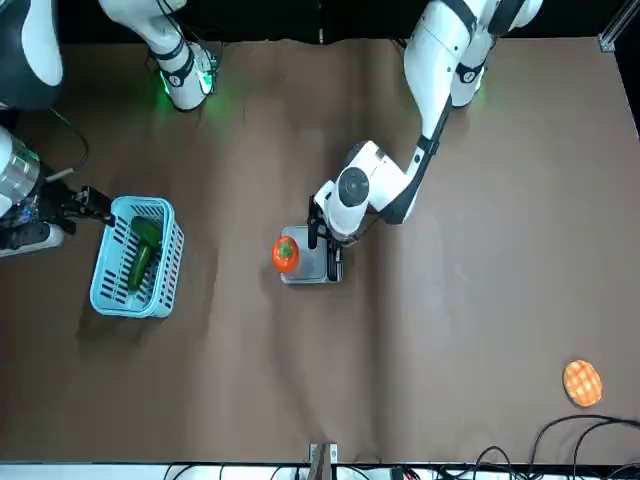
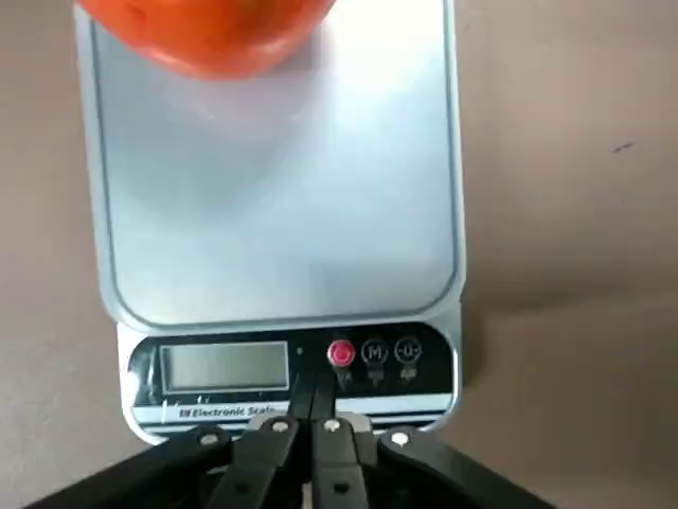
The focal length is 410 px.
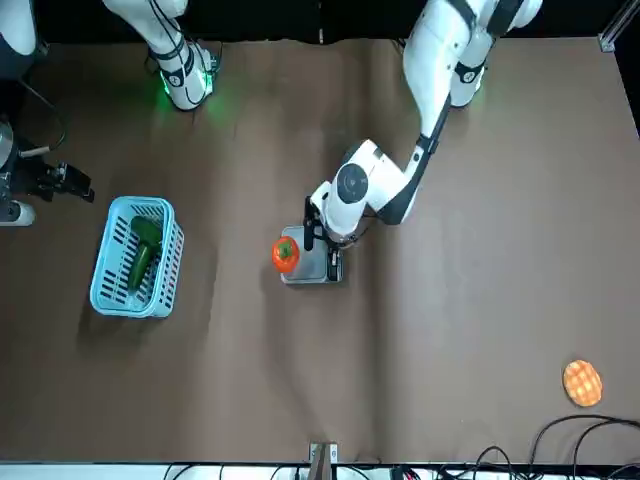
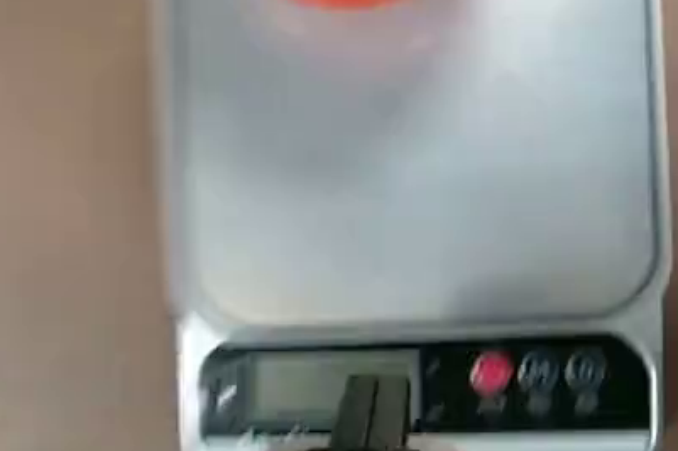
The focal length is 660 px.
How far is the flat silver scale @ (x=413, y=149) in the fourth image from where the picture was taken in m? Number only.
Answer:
0.192
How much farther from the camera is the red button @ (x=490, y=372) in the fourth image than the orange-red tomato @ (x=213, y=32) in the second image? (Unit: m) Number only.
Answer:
0.099
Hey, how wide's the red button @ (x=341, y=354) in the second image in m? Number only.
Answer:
0.012
